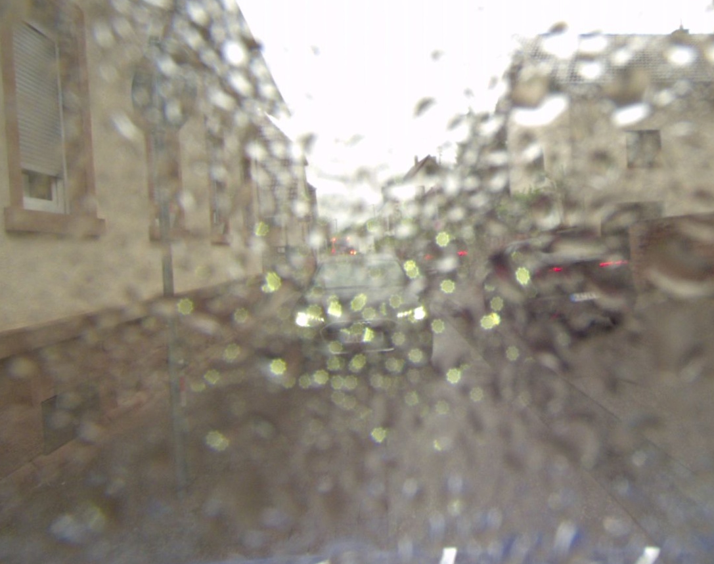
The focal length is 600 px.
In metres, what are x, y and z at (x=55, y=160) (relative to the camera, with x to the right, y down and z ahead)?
(-2.51, -1.07, 5.61)

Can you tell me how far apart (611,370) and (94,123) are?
20.4 feet

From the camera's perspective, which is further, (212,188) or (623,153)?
(623,153)

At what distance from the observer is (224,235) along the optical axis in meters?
11.2

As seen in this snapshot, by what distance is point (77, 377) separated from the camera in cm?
545

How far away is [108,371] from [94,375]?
0.94ft

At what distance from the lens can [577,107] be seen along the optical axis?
63.3ft

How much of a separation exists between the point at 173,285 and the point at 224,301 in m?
2.49

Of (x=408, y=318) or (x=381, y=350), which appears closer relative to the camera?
(x=381, y=350)

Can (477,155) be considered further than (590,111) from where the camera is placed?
Yes

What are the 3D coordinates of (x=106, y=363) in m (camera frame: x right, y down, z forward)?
(-2.20, 0.73, 5.98)

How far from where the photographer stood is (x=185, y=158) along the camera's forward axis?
9014 mm

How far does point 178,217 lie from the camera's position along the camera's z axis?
8.49m

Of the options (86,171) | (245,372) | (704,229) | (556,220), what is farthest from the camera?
(556,220)

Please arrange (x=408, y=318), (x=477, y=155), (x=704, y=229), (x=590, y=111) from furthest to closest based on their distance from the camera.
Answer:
(x=477, y=155) → (x=590, y=111) → (x=704, y=229) → (x=408, y=318)

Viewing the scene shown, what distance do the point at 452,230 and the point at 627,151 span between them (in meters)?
26.4

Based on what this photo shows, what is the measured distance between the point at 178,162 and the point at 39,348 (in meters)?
4.44

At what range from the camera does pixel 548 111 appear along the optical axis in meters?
21.4

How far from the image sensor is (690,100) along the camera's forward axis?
19248 mm

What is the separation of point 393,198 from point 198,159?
2427 inches

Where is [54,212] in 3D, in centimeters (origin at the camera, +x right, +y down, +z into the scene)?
(-250, -62, 561)

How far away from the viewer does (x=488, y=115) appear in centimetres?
2868

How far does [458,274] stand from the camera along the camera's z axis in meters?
21.2
